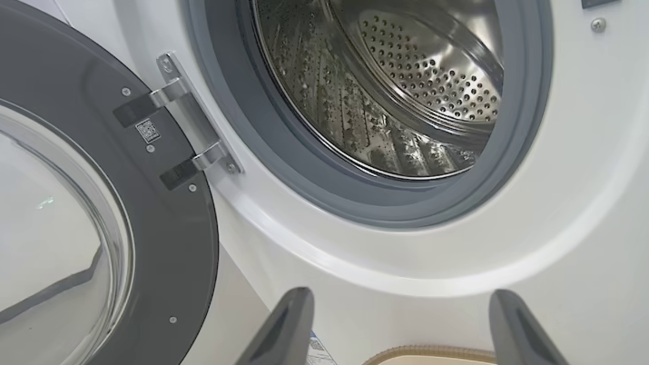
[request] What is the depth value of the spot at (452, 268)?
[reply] 0.448 m
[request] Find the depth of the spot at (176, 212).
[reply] 0.517 m
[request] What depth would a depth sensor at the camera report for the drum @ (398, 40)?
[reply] 0.748 m
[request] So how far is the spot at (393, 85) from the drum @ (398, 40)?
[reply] 0.068 m
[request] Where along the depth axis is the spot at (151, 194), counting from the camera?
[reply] 0.500 m
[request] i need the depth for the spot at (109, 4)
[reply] 0.496 m
